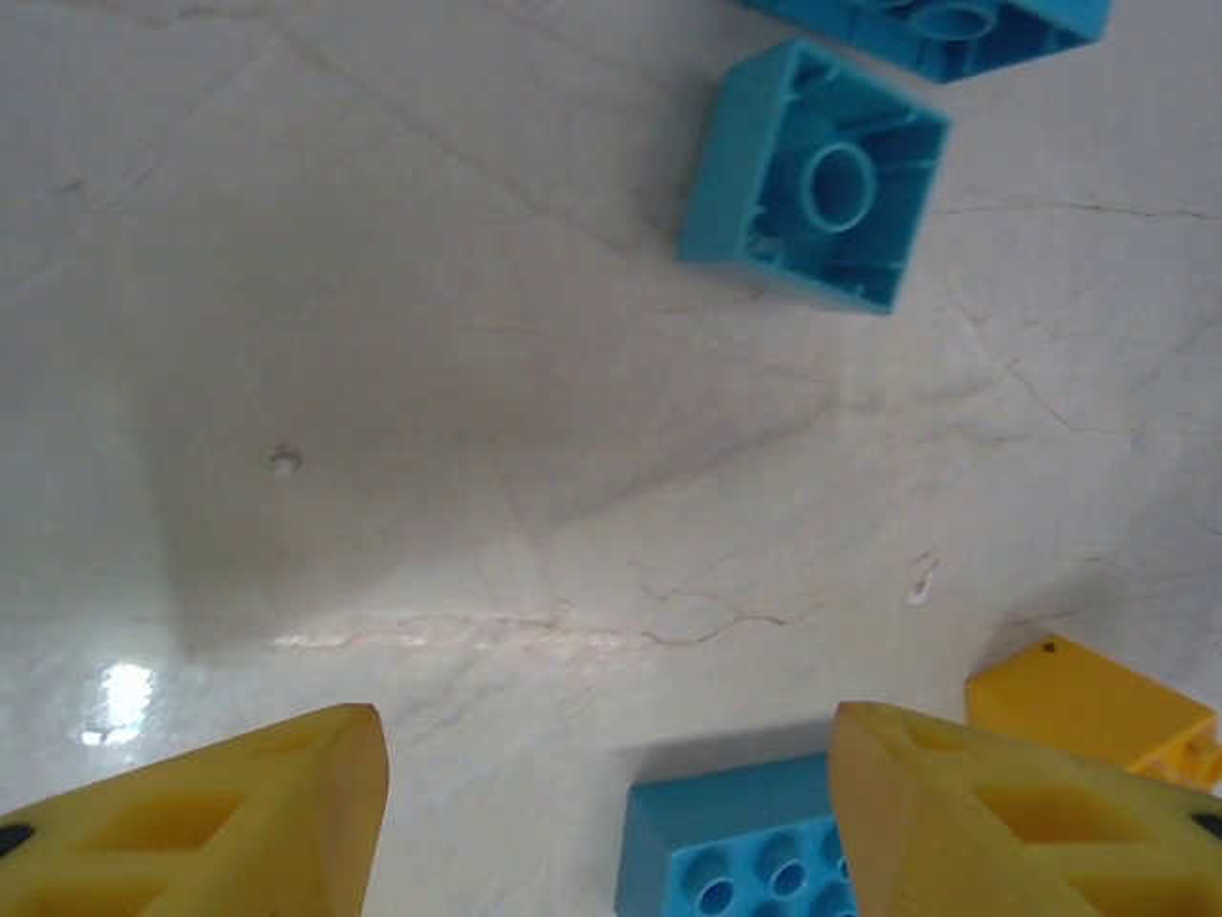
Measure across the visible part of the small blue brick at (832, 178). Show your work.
Physical span ~ 3.6 cm
Edges: (707, 139), (925, 207)
Span in the image = sqrt((925 - 707)**2 + (207 - 139)**2) = 228 px
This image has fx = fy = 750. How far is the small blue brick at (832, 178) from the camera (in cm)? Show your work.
Depth = focal length * physical span / span in the image = 750 * 3.6 / 228 = 11.8 cm
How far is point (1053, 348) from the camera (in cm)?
16.8
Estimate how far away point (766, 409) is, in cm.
14.3
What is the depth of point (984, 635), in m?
0.183
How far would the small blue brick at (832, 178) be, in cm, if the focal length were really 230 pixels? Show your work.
Depth = focal length * physical span / span in the image = 230 * 3.6 / 228 = 3.6 cm
